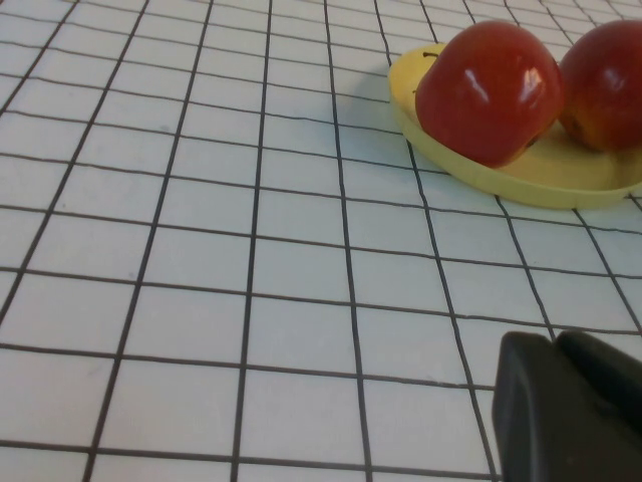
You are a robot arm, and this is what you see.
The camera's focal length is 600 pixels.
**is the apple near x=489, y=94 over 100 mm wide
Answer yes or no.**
No.

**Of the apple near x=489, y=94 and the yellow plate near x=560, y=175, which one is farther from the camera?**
yellow plate

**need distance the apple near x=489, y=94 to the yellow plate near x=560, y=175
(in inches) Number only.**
3.7

